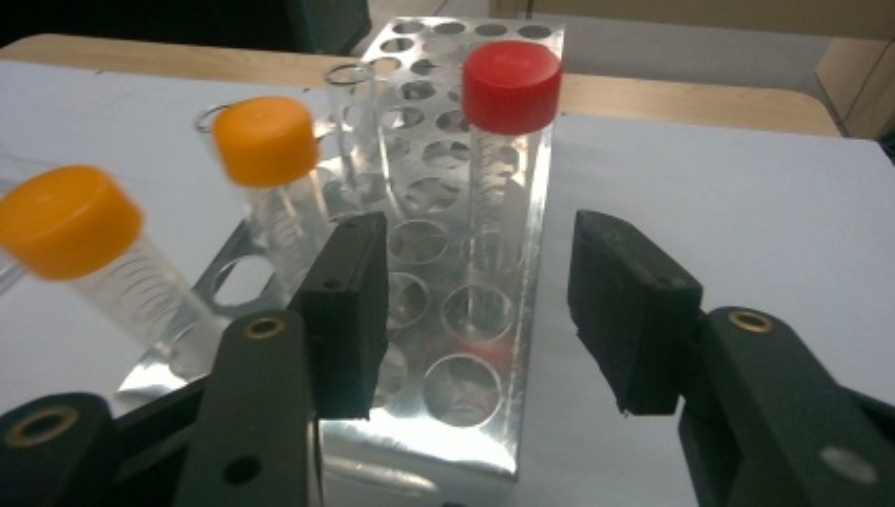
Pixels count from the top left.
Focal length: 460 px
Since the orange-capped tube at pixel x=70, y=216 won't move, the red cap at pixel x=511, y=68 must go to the left in the image to meet it.
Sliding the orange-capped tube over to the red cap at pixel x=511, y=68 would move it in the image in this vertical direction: up.
